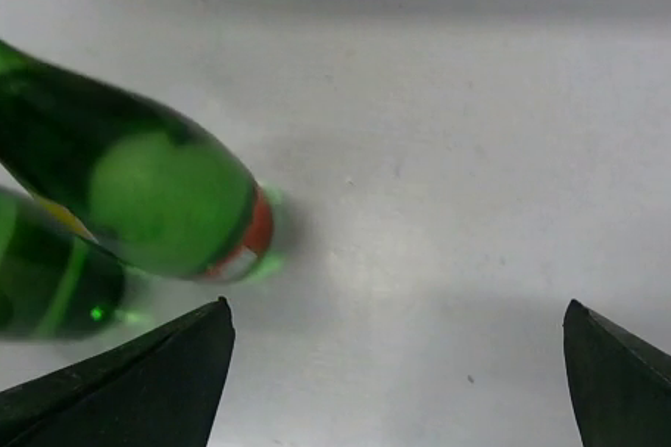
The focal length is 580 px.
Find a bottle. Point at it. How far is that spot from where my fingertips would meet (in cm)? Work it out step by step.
Where the fingertips would meet: pixel (395, 320), depth ≈ 14.9 cm
Bottle: pixel (161, 193), depth ≈ 21.1 cm
Forward = object depth - fingertip depth = 21.1 - 14.9 = 6.2 cm
Right of the fingertips ≈ -8.8 cm
Down from the fingertips ≈ -3.9 cm
Total distance = sqrt(forward^2 + right^2 + down^2) = sqrt(6.2^2 + (-8.8)^2 + (-3.9)^2) = 11.4 cm
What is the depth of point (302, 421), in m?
0.283
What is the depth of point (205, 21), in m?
0.352
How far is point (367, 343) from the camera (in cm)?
28.9
